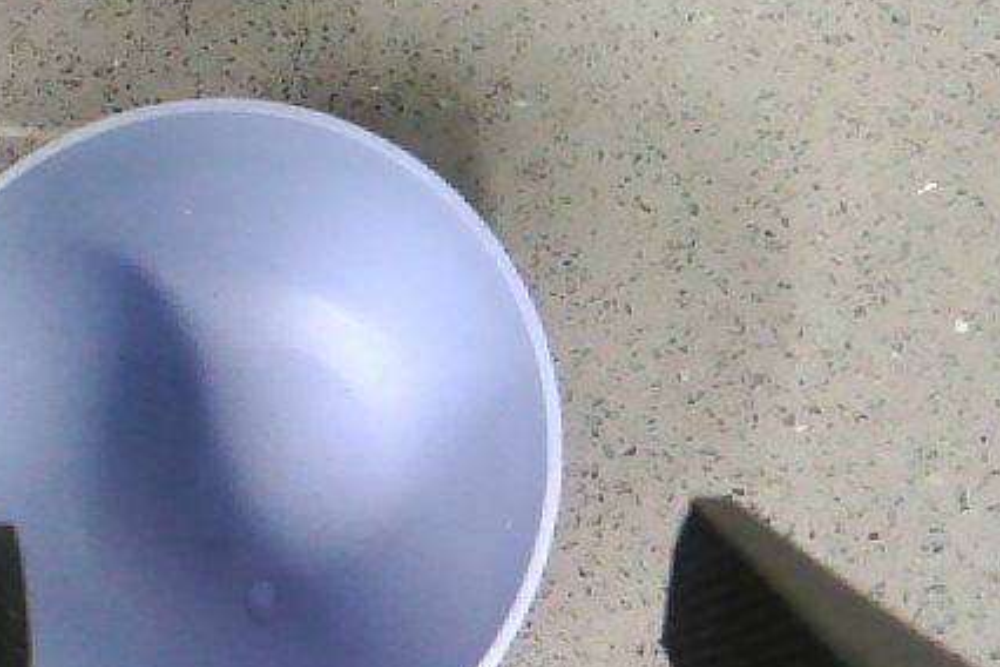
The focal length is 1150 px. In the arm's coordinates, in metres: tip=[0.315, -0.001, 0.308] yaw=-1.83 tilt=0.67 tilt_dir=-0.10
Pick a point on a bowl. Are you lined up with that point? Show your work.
Bowl: pixel (221, 353)
Spot straight below the gripper: (438, 618)
Gap right in the image ≈ -0.057 m
Gap up in the image ≈ 0.071 m
Image right, in the arm's axes = (cos(yaw), sin(yaw)) = (cos(-1.83), sin(-1.83)) = (-0.256, -0.967)
Image up, in the arm's axes = (-sin(yaw), cos(yaw)) = (0.967, -0.256)
Move = gap right * image right + gap up * image up = -0.057 * (-0.256, -0.967) + 0.071 * (0.967, -0.256) = (0.083, 0.037) m
Goal = tip + move = (0.315, -0.001) + (0.083, 0.037) = (0.398, 0.036) m
Distance to move = sqrt(0.083^2 + 0.037^2) = 0.091 m
Lined up (within 0.02 m)? 0.091 >= 0.02, so no
